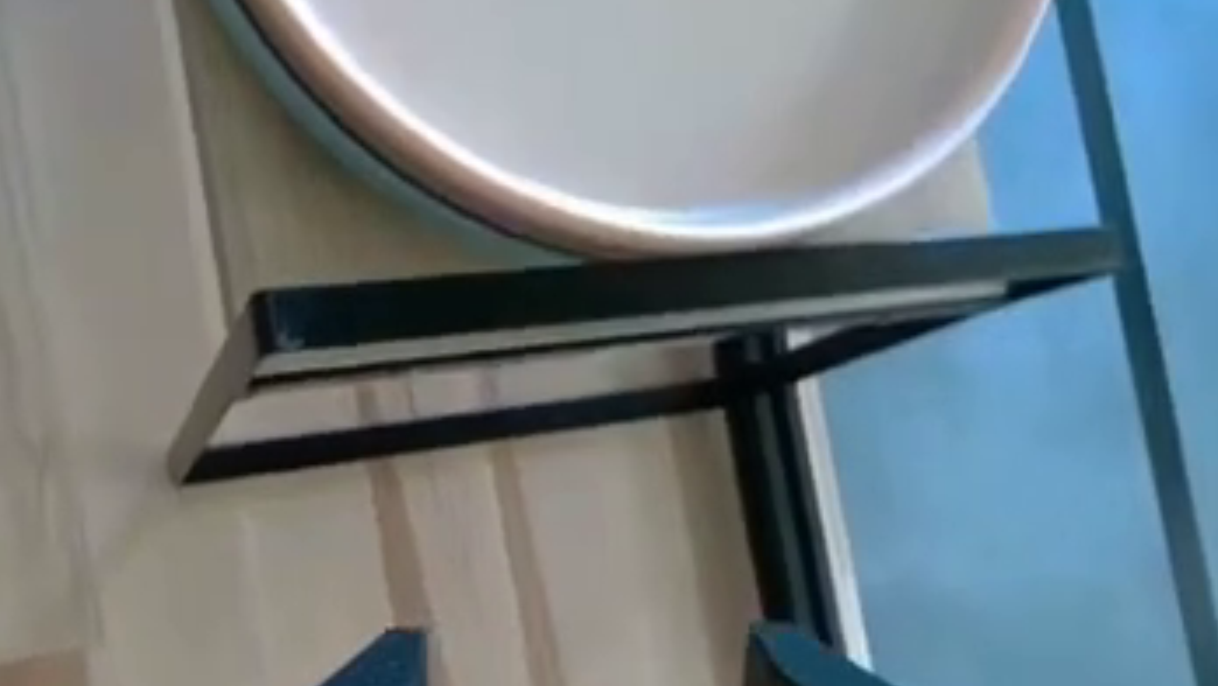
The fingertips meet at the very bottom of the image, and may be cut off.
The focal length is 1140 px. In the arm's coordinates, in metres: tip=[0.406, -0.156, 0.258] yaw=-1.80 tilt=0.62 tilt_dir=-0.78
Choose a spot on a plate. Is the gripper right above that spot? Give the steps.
Plate: at (659, 47)
Spot straight below the gripper: (231, 665)
Offset right in the image ≈ 0.058 m
Offset up in the image ≈ 0.125 m
Image right, in the arm's axes = (cos(yaw), sin(yaw)) = (cos(-1.80), sin(-1.80)) = (-0.227, -0.974)
Image up, in the arm's axes = (-sin(yaw), cos(yaw)) = (0.974, -0.227)
Move = offset right × image right + offset up × image up = 0.058 × (-0.227, -0.974) + 0.125 × (0.974, -0.227) = (0.109, -0.085) m
Goal = tip + move = (0.406, -0.156) + (0.109, -0.085) = (0.515, -0.241) m
Length of the move = √(0.109² + (-0.085)²) = 0.138 m
Lined up (within 0.02 m)? 0.138 ≥ 0.02, so no
